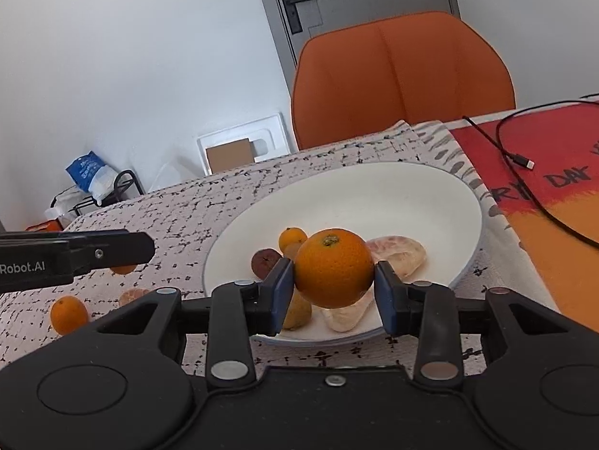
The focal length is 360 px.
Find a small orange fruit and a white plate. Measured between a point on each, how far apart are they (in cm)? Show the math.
Small orange fruit: at (334, 261), depth ≈ 13.0 cm
White plate: at (422, 203), depth ≈ 29.0 cm
Gap in the image plane ≈ 7.3 cm
Depth gap = 29.0 - 13.0 = 16.0 cm
Distance = sqrt(gap in the image plane^2 + depth gap^2) = sqrt(7.3^2 + 16.0^2) = 17.6 cm
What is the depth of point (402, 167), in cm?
31.7
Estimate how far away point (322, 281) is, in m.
0.128
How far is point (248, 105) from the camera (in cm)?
172.3
